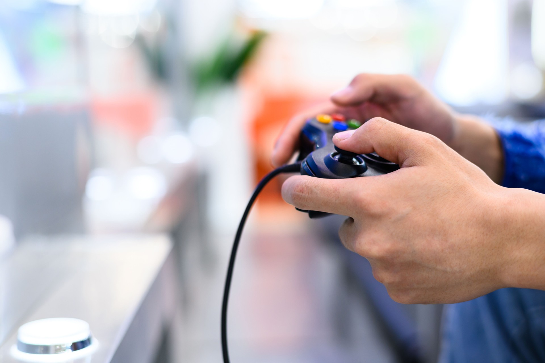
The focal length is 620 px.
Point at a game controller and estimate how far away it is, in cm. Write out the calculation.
Location: (334, 156)
Endpoints: (300, 134), (385, 173)
Size in pixels = √((385 − 300)² + (173 − 134)²) = 94 px
True size ≈ 7.2 cm
Depth = focal length × true size ÷ size in pixels = 620 × 7.2 ÷ 94 = 47.5 cm
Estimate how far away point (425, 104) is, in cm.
62.9
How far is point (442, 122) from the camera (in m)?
0.637
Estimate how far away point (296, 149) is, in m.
0.595
